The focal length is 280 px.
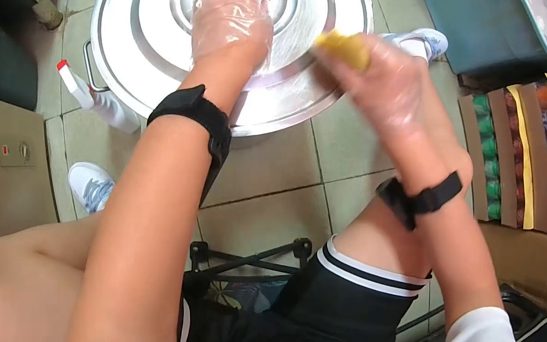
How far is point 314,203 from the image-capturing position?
650 millimetres

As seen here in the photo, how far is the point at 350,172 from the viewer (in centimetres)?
67.2

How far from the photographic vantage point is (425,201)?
27.0 centimetres

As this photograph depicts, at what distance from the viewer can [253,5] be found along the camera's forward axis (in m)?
0.248

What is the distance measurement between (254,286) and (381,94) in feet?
1.115

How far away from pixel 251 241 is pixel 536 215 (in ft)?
2.600

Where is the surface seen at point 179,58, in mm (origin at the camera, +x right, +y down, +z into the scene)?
(-100, -122, 273)

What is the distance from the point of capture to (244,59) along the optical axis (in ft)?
0.786

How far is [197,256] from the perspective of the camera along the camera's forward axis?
1.946 ft

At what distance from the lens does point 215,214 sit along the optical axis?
61.3cm

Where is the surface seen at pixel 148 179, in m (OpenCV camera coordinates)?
(-0.072, 0.003, 0.150)

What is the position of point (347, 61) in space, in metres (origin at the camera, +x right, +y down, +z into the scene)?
(0.073, -0.111, 0.261)

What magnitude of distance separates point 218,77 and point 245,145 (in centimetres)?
40.2

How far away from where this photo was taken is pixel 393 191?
318 millimetres

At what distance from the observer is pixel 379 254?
349 millimetres
